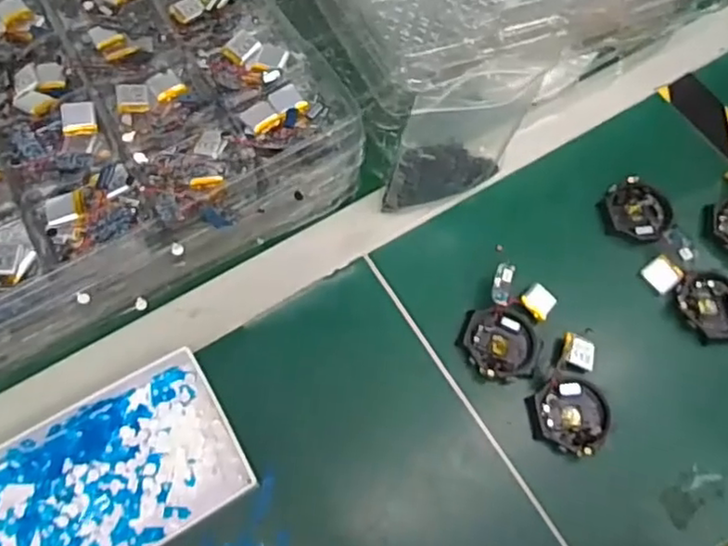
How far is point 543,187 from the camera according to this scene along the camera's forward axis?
0.511m

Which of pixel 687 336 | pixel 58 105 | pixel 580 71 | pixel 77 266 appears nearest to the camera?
pixel 77 266

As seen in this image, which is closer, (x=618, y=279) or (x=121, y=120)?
(x=121, y=120)

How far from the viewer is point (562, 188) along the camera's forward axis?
0.511 m

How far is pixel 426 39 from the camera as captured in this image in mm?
442

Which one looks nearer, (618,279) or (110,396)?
(110,396)

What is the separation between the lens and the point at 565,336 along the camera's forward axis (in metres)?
0.455

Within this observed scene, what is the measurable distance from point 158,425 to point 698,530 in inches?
13.60

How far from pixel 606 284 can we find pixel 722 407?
0.109m

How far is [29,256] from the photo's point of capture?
1.232 ft

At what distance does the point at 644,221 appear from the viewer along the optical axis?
49.8 centimetres

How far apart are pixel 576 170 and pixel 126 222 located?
0.346 m

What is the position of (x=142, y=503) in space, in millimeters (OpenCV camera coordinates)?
(-137, 140, 397)

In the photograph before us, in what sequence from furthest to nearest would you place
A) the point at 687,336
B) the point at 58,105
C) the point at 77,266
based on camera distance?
the point at 687,336 > the point at 58,105 > the point at 77,266

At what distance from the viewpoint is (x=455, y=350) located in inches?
17.91

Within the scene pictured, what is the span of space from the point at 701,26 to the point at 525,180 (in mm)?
222

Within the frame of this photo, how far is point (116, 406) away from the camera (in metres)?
0.416

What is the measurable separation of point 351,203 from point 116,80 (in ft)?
0.626

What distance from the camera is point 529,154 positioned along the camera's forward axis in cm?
51.8

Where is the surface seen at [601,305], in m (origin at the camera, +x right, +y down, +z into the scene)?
(0.168, 0.022, 0.470)

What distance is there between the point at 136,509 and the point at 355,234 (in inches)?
9.20

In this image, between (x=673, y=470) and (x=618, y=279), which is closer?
(x=673, y=470)

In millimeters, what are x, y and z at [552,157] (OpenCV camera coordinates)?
(151, -95, 524)
